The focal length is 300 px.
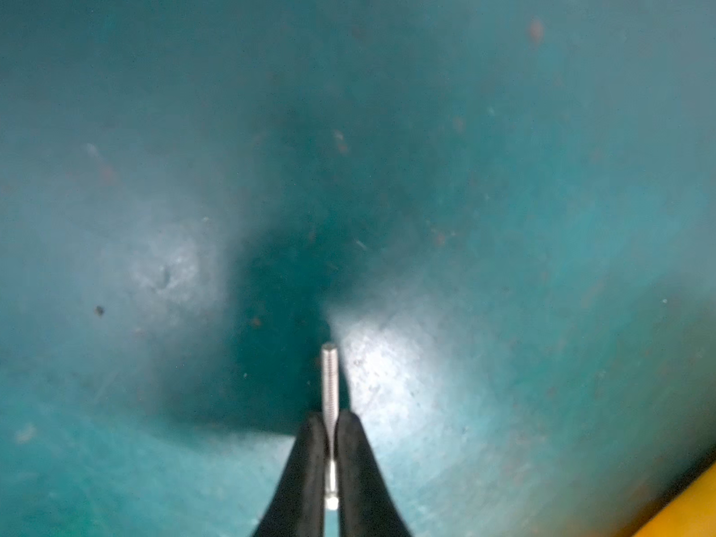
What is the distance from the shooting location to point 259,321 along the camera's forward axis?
77 millimetres

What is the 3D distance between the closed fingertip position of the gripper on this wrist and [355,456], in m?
0.026

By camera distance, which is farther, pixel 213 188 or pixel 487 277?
pixel 487 277

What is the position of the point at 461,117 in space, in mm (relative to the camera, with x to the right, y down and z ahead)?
(24, -33, 71)

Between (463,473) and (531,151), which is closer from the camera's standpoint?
(531,151)

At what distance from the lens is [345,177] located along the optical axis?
0.070m

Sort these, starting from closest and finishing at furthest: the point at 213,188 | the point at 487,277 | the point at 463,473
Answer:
the point at 213,188 → the point at 487,277 → the point at 463,473

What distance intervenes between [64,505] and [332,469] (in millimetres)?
84

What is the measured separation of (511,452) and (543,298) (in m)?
0.057

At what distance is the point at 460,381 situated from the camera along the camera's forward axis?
0.098 meters

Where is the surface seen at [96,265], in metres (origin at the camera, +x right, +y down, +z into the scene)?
(-0.060, -0.001, 0.064)

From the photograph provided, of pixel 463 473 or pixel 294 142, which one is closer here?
pixel 294 142

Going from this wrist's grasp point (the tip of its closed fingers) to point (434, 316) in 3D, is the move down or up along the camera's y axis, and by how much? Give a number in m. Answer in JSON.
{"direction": "up", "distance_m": 0.036}

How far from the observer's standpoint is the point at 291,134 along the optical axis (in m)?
0.064

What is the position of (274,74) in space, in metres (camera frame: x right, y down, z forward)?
(-0.018, -0.037, 0.060)

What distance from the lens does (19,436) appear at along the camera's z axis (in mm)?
73

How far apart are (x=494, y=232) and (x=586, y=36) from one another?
0.147ft

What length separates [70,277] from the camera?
6.3cm

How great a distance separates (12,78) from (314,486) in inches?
3.80

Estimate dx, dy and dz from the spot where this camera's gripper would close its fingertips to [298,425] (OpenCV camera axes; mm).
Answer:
(-10, -4, -5)

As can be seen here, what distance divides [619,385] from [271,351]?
4.75 inches

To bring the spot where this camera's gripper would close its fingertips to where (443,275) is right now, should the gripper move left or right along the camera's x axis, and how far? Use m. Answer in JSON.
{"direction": "right", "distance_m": 0.031}

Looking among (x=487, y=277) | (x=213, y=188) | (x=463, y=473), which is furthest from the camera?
(x=463, y=473)

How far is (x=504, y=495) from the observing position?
0.122m

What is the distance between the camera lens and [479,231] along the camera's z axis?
0.269 feet

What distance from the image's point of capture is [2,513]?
79mm

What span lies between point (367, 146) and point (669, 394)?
14.1 centimetres
